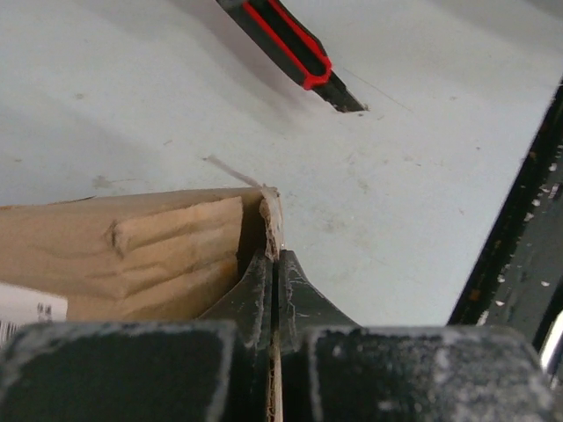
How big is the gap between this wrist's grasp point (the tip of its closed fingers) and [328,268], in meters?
0.131

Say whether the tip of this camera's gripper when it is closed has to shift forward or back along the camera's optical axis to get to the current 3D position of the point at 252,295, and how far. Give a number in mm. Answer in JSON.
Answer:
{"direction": "back", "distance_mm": 54}

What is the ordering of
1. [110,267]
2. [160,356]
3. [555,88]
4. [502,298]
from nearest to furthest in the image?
[160,356] → [110,267] → [502,298] → [555,88]

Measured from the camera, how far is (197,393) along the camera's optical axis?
0.102 ft

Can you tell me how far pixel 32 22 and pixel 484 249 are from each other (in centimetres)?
39.3

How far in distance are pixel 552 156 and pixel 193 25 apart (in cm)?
30.5

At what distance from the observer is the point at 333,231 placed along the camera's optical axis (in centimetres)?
27.8

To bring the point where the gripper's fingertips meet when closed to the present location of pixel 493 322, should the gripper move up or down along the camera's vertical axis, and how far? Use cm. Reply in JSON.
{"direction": "down", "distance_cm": 6.2}

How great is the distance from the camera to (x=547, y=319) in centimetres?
27.1

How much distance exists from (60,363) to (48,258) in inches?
3.52

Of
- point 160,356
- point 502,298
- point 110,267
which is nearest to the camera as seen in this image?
point 160,356

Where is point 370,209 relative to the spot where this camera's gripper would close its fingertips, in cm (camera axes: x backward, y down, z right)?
(-13.3, -1.9, 6.9)

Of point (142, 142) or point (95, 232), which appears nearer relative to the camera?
point (95, 232)

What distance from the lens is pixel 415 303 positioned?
271 millimetres

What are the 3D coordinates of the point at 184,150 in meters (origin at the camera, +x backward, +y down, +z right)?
(-0.284, -0.045, -0.073)

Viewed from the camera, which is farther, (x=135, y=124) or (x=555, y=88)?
(x=555, y=88)

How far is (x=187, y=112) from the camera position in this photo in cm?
28.9

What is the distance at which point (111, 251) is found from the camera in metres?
0.098

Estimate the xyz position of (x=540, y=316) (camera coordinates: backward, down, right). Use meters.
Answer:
(-0.271, 0.076, 0.188)

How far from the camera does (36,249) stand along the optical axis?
110 millimetres

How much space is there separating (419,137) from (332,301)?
0.144m

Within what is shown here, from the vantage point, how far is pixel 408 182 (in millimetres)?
288

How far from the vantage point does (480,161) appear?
294 millimetres

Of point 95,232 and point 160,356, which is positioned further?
point 95,232

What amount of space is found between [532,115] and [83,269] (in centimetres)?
34.1

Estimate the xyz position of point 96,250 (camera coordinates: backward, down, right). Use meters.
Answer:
(-0.100, 0.010, -0.049)

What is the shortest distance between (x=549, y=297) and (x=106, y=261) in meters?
0.303
